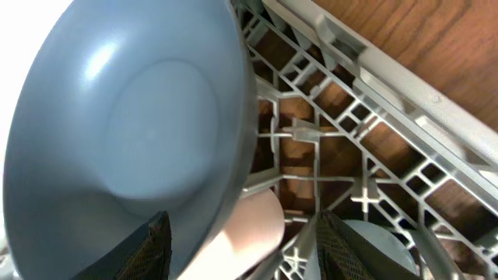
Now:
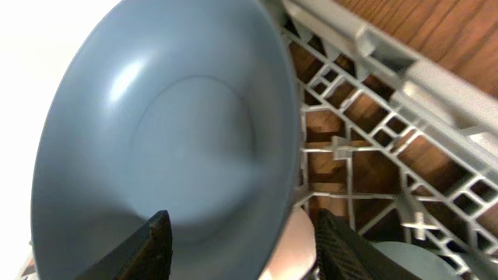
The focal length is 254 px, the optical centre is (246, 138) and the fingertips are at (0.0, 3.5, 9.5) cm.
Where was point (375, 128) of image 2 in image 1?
[341, 115]
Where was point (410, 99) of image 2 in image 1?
[367, 86]
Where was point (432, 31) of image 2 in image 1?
[397, 24]
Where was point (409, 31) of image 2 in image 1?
[377, 22]
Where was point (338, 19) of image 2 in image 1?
[300, 7]
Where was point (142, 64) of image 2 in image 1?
[116, 47]
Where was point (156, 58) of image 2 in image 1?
[128, 41]
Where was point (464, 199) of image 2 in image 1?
[416, 181]
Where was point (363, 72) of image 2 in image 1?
[330, 61]
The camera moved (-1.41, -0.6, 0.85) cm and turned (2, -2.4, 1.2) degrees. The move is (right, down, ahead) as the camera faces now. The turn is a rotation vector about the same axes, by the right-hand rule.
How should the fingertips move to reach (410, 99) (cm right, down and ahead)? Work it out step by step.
Same point in image 1: (367, 86)
Lens distortion: small
Without the rotation = (367, 86) rotated by (-2, 2.4, -1.2) degrees = (378, 92)
Disparity in x = 378 − 410 = -32 px
Pixels from centre = 378 − 246 = 132 px
Depth = (focal length × move right − pixels from centre × move ahead) ÷ disparity = (254 × (-1.41) − 132 × 0.85) ÷ (-32) = (-358.14 − 112.2) ÷ (-32) = -470.34 ÷ (-32) = 14.7 cm
Right of the camera = (x − centre x) × depth ÷ focal length = (410 − 246) × 14.7 ÷ 254 = 9.5 cm
Down from the camera = (y − centre y) × depth ÷ focal length = (99 − 138) × 14.7 ÷ 254 = -2.3 cm
From the fingertips = (right, down, depth) − fingertips = (9.5, -2.3, 14.7) − (0.0, 3.5, 9.5) = (9.5, -5.8, 5.2) cm
Is that point where the fingertips would close? no
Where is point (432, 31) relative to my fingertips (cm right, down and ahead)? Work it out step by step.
Same point in image 1: (397, 24)
Lens distortion: small
Without the rotation = (397, 24) rotated by (-2, 2.4, -1.2) degrees = (407, 28)
Disparity in x = 407 − 432 = -25 px
Pixels from centre = 407 − 246 = 161 px
Depth = (focal length × move right − pixels from centre × move ahead) ÷ disparity = (254 × (-1.41) − 161 × 0.85) ÷ (-25) = (-358.14 − 136.85) ÷ (-25) = -494.99 ÷ (-25) = 19.8 cm
Right of the camera ≈ 14.7 cm
Down from the camera ≈ -8.5 cm
From the fingertips = (right, down, depth) − fingertips = (14.7, -8.5, 19.8) − (0.0, 3.5, 9.5) = (14.7, -12.0, 10.3) cm
Is that point where the fingertips would close? no
